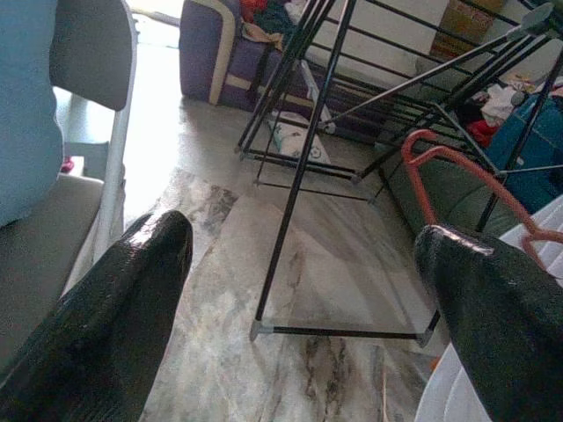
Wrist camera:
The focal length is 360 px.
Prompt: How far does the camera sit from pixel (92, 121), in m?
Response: The camera is 0.91m from pixel (92, 121).

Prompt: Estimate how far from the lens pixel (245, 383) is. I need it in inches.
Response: Pixel (245, 383) sits about 33in away.

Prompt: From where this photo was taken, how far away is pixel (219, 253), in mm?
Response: 1085mm, roughly.

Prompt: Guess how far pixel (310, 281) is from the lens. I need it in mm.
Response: 1131mm, roughly.

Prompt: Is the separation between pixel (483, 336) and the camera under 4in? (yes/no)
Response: yes

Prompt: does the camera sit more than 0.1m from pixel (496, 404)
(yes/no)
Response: no

